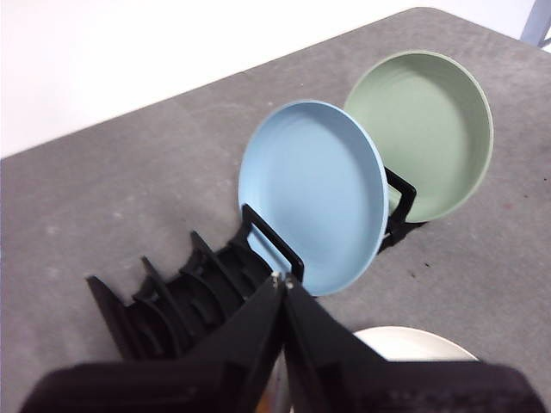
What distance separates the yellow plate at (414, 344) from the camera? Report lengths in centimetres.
38.3
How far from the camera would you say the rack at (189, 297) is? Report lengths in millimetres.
422
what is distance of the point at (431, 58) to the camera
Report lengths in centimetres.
43.2
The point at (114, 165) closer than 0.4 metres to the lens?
no
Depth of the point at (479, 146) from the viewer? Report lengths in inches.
16.5
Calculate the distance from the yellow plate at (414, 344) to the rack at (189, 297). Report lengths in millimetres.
235
